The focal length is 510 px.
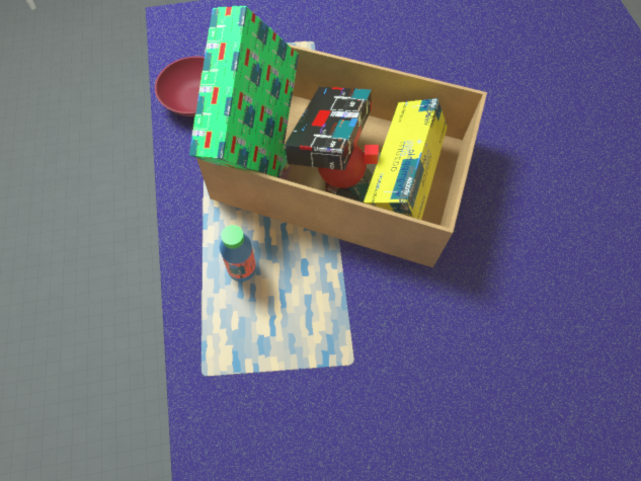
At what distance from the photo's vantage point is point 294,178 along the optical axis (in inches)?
34.08

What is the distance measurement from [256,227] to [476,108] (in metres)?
0.405

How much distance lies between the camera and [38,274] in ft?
5.552

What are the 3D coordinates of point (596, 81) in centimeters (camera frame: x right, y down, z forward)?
(51.9, -30.0, 98.0)

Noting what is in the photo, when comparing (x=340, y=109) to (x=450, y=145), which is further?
(x=450, y=145)

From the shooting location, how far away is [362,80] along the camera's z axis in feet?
2.815

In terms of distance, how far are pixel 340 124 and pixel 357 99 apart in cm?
7.3

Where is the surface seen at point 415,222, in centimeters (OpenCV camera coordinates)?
(12.9, -2.5, 70.2)

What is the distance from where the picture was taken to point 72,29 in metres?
2.203

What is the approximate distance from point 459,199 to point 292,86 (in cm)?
31.4

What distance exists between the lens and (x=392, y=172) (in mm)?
764

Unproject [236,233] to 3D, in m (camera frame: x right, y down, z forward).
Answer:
(-0.115, -0.010, 0.690)

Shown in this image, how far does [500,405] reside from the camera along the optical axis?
71.7cm

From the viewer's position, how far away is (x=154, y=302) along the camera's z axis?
166.2 centimetres

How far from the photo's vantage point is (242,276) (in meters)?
0.767

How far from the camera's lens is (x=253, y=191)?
776 millimetres

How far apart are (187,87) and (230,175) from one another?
0.296 m

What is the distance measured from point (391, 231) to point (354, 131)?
0.157 m

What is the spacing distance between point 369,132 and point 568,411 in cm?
53.2
